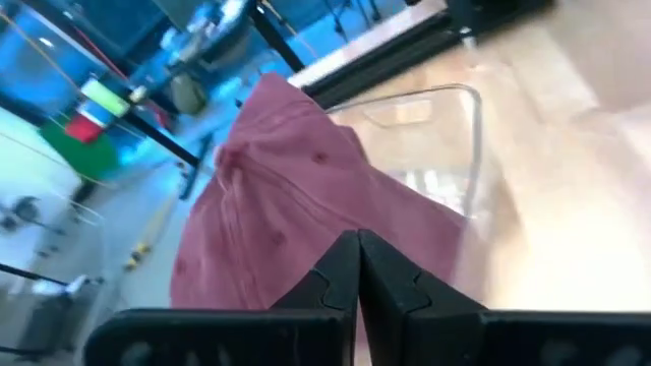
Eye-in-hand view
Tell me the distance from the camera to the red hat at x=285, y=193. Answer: About 7 inches
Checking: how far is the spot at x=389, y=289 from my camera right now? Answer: About 3 inches
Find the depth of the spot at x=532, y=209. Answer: About 11 inches
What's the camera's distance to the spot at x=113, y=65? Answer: About 135 inches
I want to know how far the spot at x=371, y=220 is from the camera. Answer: About 8 inches
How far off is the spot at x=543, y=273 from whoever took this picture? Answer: About 10 inches
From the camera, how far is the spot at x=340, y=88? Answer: About 21 inches
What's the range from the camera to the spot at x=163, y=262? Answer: About 93 inches
